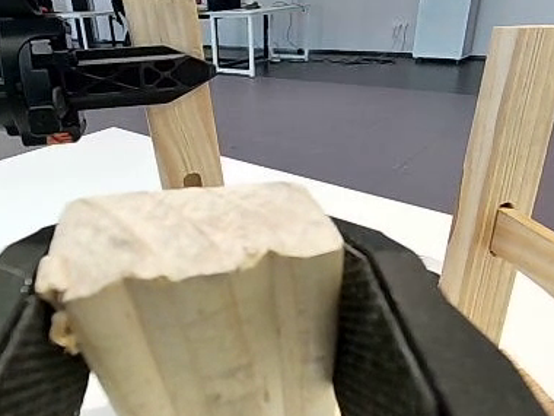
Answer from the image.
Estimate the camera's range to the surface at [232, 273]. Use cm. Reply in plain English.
Roughly 6.7cm.
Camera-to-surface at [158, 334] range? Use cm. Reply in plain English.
About 6.9cm from the camera.
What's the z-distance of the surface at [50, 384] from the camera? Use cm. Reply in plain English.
Approximately 6.5cm.
